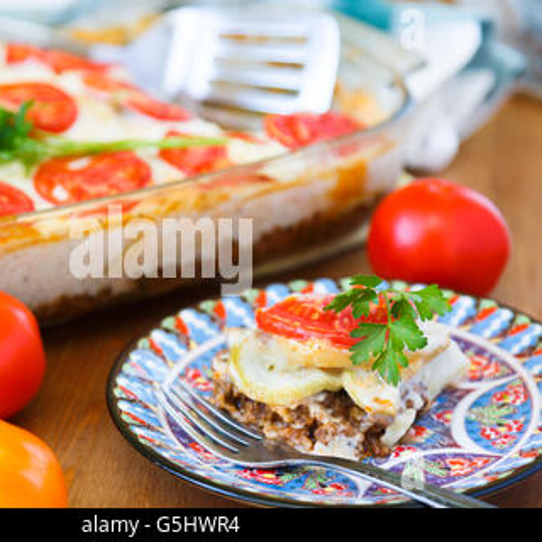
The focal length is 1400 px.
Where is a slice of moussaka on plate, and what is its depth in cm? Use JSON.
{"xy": [326, 380], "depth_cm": 62.5}
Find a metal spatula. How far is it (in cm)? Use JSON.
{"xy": [236, 61], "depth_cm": 92.8}
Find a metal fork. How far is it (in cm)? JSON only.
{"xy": [263, 454], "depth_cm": 61.9}
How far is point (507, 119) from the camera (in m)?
1.104
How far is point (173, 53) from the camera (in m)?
0.973
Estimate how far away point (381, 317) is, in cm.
63.3
